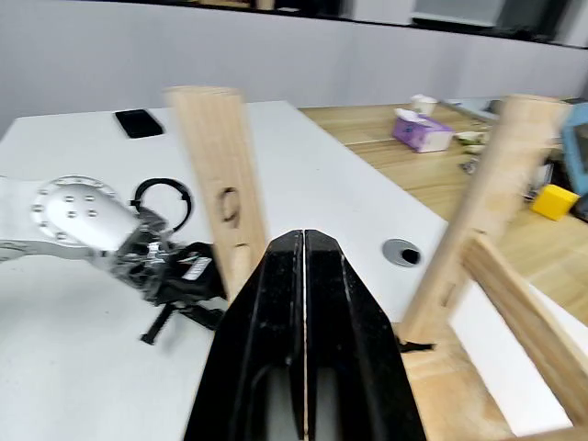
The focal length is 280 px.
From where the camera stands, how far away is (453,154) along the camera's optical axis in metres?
0.669

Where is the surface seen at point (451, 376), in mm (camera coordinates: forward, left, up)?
(261, -141, -138)

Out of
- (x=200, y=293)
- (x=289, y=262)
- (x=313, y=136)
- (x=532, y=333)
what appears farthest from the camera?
(x=313, y=136)

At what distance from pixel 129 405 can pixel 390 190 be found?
462 millimetres

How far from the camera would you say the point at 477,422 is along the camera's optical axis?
0.233m

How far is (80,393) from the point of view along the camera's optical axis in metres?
0.234

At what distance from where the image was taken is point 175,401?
0.234 meters

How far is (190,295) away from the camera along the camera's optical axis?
23.4 cm

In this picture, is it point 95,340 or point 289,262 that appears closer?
point 289,262

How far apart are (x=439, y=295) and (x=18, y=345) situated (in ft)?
1.261

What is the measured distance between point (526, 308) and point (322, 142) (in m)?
0.552

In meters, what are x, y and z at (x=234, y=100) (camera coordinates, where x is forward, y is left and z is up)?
(0.158, 0.037, 0.072)

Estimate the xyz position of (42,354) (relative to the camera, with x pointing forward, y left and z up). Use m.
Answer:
(0.255, 0.238, -0.116)

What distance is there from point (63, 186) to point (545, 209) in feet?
2.205

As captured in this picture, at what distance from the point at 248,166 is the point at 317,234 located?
0.345 feet

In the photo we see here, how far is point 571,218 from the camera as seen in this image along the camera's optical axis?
0.486 metres

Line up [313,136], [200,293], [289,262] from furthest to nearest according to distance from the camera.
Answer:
[313,136] > [200,293] > [289,262]

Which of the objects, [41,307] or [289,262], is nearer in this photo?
[289,262]

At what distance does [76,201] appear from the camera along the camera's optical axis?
0.214 m

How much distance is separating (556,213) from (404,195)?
26.0cm

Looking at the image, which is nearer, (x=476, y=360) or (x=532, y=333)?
(x=532, y=333)

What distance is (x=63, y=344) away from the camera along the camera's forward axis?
26.3 centimetres

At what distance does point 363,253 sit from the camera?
0.378m
